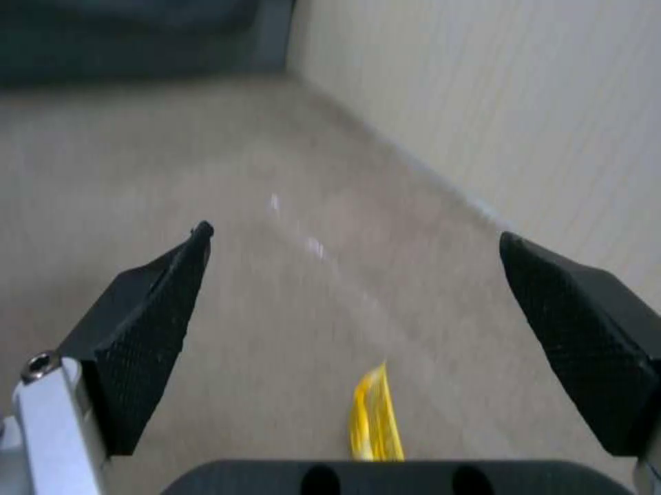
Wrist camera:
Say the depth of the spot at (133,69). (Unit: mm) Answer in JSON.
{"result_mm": 628}
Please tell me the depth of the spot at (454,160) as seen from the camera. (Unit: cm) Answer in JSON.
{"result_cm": 74.4}
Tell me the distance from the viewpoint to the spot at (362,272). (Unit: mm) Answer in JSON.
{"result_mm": 498}
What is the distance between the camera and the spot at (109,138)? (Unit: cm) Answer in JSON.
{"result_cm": 58.8}
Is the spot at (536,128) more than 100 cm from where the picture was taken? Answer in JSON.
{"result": false}
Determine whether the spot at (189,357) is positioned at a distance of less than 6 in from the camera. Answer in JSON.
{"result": false}
